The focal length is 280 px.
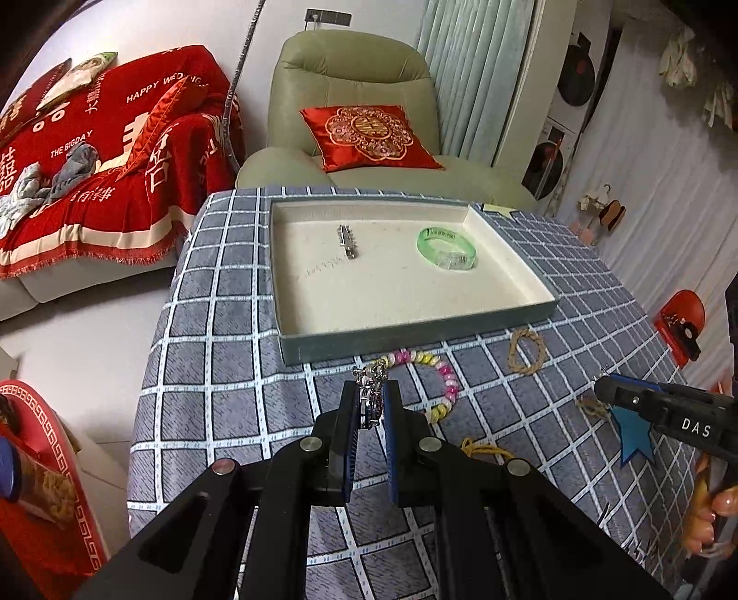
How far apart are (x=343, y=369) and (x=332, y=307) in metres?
0.06

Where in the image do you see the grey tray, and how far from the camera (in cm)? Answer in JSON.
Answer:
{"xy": [415, 334], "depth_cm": 22.0}

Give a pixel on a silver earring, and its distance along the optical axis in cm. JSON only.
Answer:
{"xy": [370, 393], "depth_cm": 12.8}

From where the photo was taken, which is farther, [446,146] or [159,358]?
[446,146]

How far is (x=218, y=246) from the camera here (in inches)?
10.98

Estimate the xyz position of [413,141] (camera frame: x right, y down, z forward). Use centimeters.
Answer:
(15.0, -62.7, 88.4)

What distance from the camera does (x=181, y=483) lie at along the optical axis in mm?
127

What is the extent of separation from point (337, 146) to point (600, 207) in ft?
6.73

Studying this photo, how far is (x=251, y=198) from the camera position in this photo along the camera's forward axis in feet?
1.21

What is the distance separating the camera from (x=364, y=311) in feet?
0.83

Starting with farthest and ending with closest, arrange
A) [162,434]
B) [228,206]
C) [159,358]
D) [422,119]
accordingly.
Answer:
[422,119] > [228,206] > [159,358] > [162,434]

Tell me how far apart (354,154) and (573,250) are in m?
0.67

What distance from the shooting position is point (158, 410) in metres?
0.15

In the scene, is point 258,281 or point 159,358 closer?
point 159,358

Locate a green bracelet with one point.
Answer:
(446, 248)

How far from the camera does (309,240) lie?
1.023 ft

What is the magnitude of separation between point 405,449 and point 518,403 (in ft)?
0.59

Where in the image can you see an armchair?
(354, 68)

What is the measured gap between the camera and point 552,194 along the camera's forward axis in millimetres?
1862

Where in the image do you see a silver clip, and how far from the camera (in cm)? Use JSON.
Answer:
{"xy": [348, 240], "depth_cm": 31.5}

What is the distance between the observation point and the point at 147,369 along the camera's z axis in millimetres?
173

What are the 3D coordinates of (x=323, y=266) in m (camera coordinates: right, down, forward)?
(-0.050, -0.050, 0.283)
